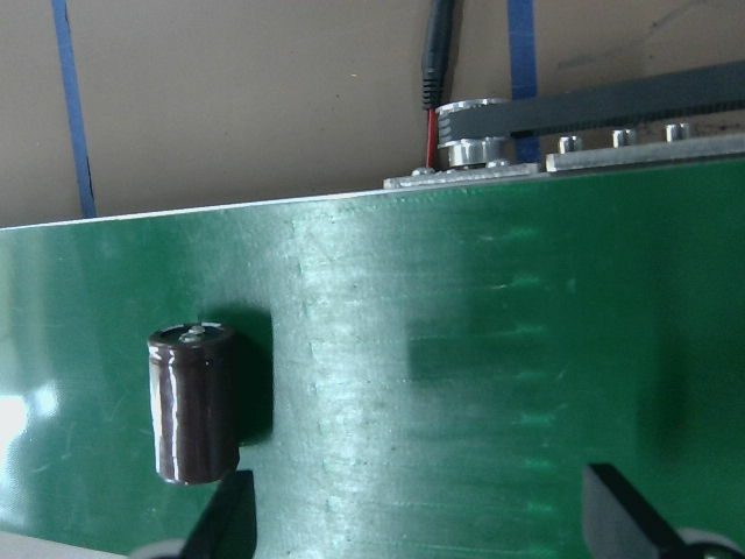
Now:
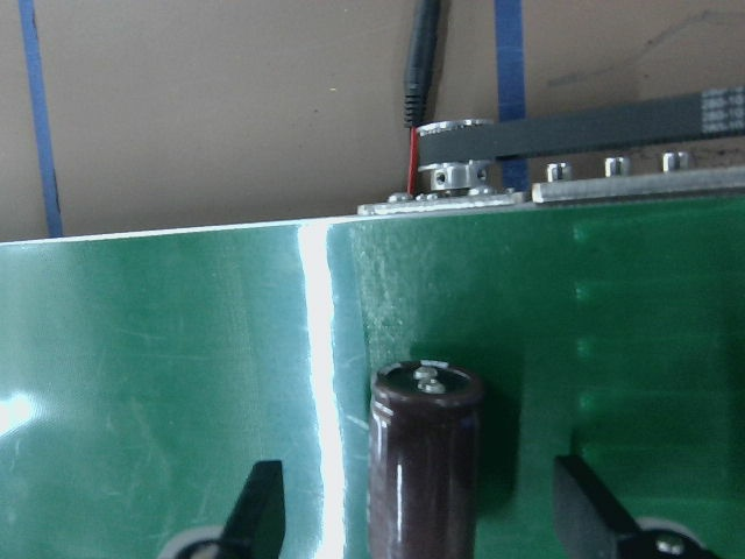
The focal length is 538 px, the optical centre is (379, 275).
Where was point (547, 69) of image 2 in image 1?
[558, 51]
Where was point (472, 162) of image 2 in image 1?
[488, 139]
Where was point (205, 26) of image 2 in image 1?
[231, 17]
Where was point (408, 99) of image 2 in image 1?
[425, 83]
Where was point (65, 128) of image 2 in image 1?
[98, 117]
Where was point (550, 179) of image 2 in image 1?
[562, 151]
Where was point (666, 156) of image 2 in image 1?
[669, 127]
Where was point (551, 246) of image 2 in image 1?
[563, 212]
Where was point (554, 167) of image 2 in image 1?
[566, 139]
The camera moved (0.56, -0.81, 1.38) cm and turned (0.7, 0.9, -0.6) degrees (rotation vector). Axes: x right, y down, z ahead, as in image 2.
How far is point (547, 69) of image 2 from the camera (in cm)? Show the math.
In image 1: (558, 51)
Lens distortion: small
With the camera's turn undone = (558, 51) rotated by (-0.7, -0.9, 0.6) degrees = (550, 62)
Shift in y = 62 − 69 = -7 px, too small to triangulate
Depth ≈ 19.9 cm
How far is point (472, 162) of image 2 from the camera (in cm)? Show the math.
In image 1: (488, 139)
Lens distortion: small
With the camera's turn undone = (488, 139) rotated by (-0.7, -0.9, 0.6) degrees = (480, 147)
Shift in y = 147 − 162 = -15 px
Pixels from centre = 147 − 275 = -128 px
Depth = (focal length × move down − pixels from centre × move ahead) ÷ shift = (538 × (-0.81) − (-128) × 1.38) ÷ (-15) = (-435.78 − (-176.64)) ÷ (-15) = -259.14 ÷ (-15) = 17.3 cm
